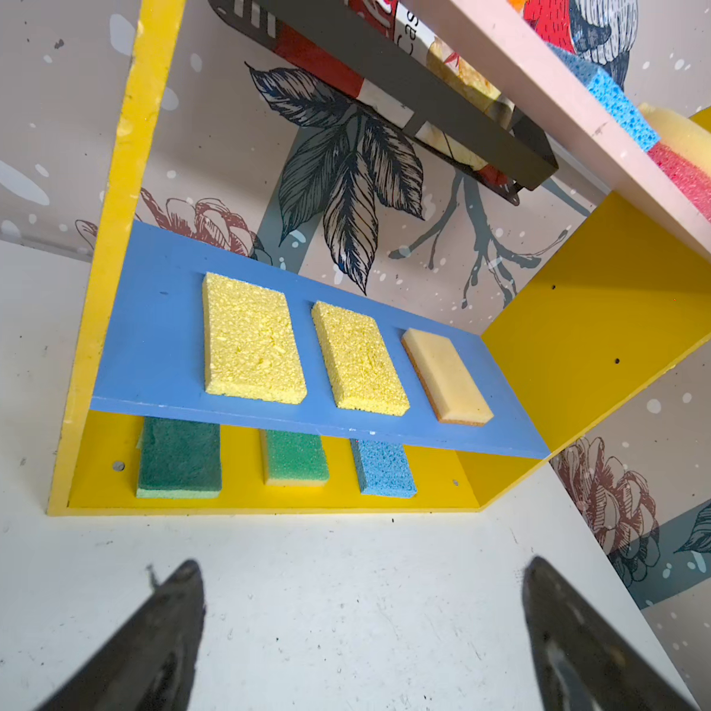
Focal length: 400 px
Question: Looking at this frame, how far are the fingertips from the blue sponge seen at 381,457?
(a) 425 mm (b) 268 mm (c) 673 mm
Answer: a

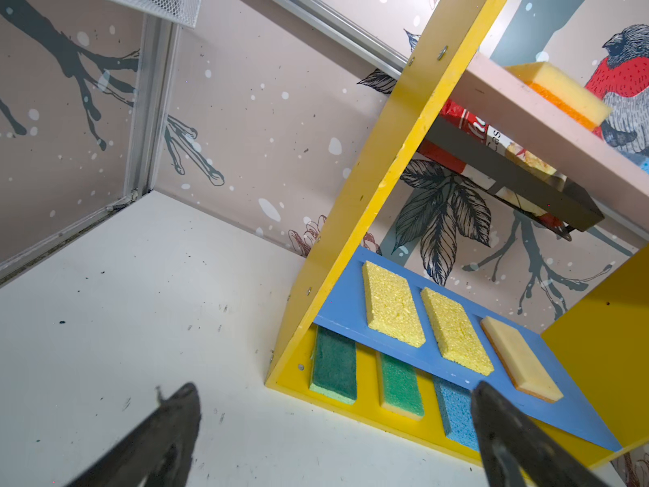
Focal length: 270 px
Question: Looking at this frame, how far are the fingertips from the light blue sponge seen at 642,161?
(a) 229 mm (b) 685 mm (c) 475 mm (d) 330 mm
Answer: d

